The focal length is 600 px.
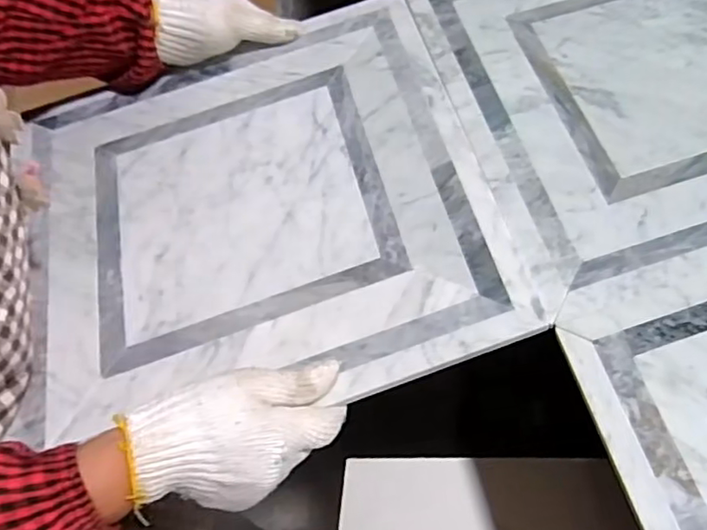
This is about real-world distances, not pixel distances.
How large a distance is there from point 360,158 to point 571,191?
0.602 feet

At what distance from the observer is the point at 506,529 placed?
0.53m

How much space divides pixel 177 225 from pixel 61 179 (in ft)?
0.47

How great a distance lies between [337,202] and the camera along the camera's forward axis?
0.51m

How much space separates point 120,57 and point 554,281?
449mm

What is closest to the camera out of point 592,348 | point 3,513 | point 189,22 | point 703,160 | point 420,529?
point 3,513

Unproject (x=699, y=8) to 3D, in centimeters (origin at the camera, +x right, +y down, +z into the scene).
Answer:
(33.8, -25.3, 54.1)

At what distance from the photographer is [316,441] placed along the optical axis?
40.9 cm

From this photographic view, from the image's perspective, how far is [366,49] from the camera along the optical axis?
60.2cm

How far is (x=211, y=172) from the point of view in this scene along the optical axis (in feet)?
1.86

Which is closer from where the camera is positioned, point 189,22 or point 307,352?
point 307,352

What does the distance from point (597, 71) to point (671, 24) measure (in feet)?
0.33

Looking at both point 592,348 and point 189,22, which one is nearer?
point 592,348

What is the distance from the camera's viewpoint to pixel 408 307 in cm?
44.4

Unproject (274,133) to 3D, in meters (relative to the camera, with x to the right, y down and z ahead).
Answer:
(-0.066, -0.118, 0.574)

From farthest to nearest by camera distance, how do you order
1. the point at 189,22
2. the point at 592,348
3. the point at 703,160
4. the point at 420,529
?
the point at 189,22, the point at 420,529, the point at 703,160, the point at 592,348

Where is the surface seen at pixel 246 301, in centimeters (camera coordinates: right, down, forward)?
(-7.7, 2.8, 48.8)

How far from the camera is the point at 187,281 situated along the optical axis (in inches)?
20.27

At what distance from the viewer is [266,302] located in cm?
48.2

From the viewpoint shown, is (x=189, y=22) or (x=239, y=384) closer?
(x=239, y=384)

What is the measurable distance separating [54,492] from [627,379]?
339 mm

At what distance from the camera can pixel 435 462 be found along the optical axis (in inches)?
21.94

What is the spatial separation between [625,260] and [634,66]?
20.9cm
